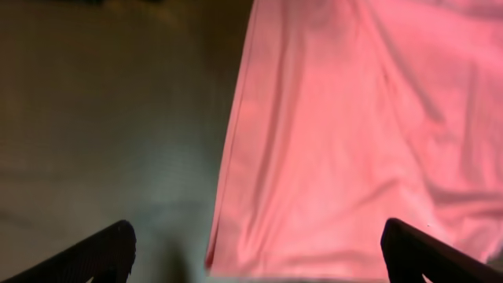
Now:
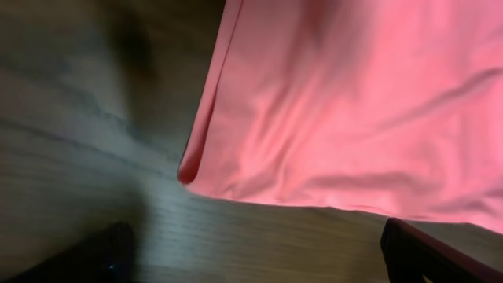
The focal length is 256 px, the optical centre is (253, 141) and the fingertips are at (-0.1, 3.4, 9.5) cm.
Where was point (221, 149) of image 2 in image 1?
[224, 250]
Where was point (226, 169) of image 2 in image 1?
[229, 260]
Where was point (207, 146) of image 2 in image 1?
[216, 249]
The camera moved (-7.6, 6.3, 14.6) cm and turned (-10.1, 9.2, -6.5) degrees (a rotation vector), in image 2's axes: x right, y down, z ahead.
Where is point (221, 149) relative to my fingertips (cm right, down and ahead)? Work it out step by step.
Same point in image 1: (224, 250)
Lens distortion: small
Corrected for the turn = (224, 250) rotated by (10.1, -9.2, 6.5) degrees = (175, 197)
Parallax in y = 197 − 149 = 48 px
Pixels from centre = 197 − 141 = 56 px
Depth = (focal length × move down − pixels from centre × move ahead) ÷ parallax = (256 × 6.3 − 56 × 14.6) ÷ 48 = (1612.8 − 817.6) ÷ 48 = 795.2 ÷ 48 = 16.6 cm
Right of the camera = (x − centre x) × depth ÷ focal length = (221 − 253) × 16.6 ÷ 256 = -2.1 cm
Down from the camera = (y − centre y) × depth ÷ focal length = (149 − 141) × 16.6 ÷ 256 = 0.5 cm
From the fingertips = (right, down, depth) − fingertips = (-2.1, 0.5, 16.6) − (-0.1, 3.4, 9.5) = (-2.0, -2.9, 7.1) cm
Between the fingers? no
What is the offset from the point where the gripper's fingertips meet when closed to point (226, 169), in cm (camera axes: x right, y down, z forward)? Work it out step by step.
Same point in image 1: (229, 260)
Lens distortion: small
Corrected for the turn = (229, 260) rotated by (10.1, -9.2, 6.5) degrees = (179, 206)
Parallax in x = 179 − 226 = -47 px
Pixels from centre = 179 − 253 = -74 px
Depth = (focal length × move right − pixels from centre × move ahead) ÷ parallax = (256 × (-7.6) − (-74) × 14.6) ÷ (-47) = (-1945.6 − (-1080.4)) ÷ (-47) = -865.2 ÷ (-47) = 18.4 cm
Right of the camera = (x − centre x) × depth ÷ focal length = (226 − 253) × 18.4 ÷ 256 = -1.9 cm
Down from the camera = (y − centre y) × depth ÷ focal length = (169 − 141) × 18.4 ÷ 256 = 2.0 cm
From the fingertips = (right, down, depth) − fingertips = (-1.9, 2.0, 18.4) − (-0.1, 3.4, 9.5) = (-1.8, -1.4, 8.9) cm
Between the fingers? no
